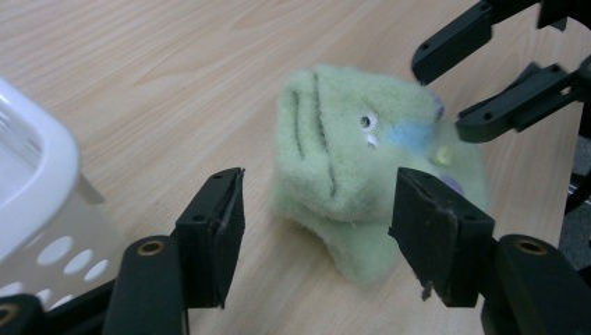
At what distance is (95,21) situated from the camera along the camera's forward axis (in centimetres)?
21.0

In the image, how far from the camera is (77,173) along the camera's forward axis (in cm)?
6.7

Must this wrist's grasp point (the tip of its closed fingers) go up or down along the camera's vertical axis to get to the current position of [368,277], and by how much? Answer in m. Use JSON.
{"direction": "down", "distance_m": 0.040}

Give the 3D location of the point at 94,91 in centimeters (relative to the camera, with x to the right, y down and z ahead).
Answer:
(-12.0, -4.6, 17.9)

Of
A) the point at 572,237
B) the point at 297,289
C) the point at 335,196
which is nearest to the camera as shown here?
the point at 335,196

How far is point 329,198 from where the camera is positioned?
113mm

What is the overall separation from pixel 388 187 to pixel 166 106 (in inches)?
5.43

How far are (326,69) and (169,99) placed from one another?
0.353 ft

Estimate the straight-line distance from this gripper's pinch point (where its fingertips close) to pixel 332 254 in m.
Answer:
0.04

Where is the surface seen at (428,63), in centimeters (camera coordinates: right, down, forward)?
(6.5, -5.1, 14.6)

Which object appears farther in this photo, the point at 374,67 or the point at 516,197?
the point at 374,67

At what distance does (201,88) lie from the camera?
7.62 inches

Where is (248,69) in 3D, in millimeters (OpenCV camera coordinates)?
(-32, -68, 210)

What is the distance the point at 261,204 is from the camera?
159 mm

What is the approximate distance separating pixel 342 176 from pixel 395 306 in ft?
0.25

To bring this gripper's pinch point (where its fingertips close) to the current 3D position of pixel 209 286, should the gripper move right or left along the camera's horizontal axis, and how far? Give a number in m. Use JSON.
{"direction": "left", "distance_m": 0.029}

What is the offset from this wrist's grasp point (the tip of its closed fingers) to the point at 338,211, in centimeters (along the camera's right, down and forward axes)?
(0.6, 0.9, 0.0)

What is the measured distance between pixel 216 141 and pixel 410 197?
121mm

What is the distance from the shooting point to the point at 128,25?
0.699 feet

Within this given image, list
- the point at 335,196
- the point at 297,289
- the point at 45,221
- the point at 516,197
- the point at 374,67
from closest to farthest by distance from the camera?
the point at 45,221
the point at 335,196
the point at 297,289
the point at 516,197
the point at 374,67

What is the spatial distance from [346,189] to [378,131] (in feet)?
0.11

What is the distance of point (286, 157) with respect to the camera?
0.12m

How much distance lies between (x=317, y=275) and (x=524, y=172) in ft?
0.52

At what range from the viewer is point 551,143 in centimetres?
21.6

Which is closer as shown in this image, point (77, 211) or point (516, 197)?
point (77, 211)

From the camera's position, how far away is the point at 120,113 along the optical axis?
0.571 feet
